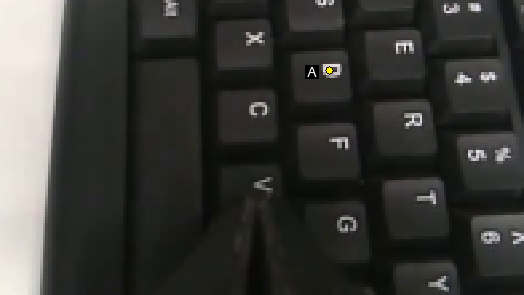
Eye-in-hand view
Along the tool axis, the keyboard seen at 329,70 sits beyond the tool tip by 3 cm.
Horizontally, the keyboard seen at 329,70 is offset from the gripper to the right.
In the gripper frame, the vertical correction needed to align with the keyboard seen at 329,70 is 3 cm up.
